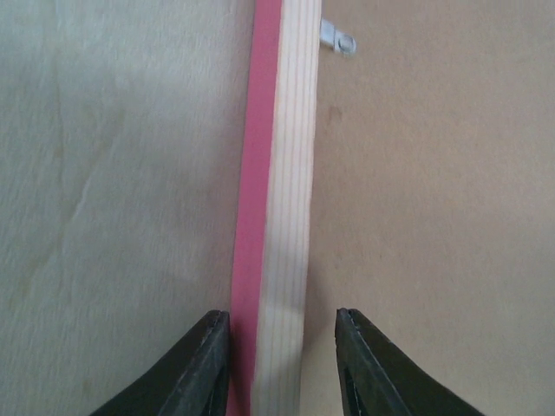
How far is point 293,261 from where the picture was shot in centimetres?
8.7

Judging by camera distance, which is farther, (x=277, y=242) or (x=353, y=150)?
(x=353, y=150)

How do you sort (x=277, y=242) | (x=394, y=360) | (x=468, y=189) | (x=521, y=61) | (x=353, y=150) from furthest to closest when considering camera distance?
(x=521, y=61), (x=468, y=189), (x=353, y=150), (x=277, y=242), (x=394, y=360)

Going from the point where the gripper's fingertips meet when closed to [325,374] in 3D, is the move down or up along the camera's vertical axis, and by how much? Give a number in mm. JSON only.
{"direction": "down", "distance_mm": 18}

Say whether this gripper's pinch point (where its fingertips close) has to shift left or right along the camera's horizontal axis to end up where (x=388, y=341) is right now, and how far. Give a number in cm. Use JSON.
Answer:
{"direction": "right", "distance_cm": 2.2}

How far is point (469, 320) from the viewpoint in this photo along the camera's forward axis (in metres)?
0.14

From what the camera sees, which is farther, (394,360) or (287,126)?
(287,126)

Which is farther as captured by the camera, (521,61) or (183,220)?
(521,61)

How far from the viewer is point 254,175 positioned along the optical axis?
95mm

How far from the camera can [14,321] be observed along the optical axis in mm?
75

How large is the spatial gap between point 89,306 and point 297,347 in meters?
0.05

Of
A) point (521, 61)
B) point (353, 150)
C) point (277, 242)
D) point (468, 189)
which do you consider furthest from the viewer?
point (521, 61)

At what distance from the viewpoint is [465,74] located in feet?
0.50

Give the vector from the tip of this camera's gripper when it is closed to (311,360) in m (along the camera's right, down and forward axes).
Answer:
(0.009, 0.012, 0.008)

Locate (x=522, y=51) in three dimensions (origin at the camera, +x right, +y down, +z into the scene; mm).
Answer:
(133, -86, 183)

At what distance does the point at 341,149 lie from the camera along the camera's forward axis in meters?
0.11

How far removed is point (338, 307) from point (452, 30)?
0.434 feet

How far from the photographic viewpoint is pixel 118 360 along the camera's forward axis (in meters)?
0.08

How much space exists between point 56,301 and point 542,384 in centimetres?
21.8

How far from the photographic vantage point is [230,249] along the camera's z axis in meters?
0.10

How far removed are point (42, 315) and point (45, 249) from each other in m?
0.01

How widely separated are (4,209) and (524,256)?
0.678 feet

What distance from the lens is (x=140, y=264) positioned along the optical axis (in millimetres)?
89

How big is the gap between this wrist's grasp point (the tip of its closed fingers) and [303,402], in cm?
2.6

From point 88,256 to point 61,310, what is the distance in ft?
0.04

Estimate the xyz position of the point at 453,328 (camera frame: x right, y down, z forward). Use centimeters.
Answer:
(7.1, 4.9, 13.7)

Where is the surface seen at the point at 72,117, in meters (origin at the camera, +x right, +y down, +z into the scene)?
(-0.052, -0.023, 0.084)
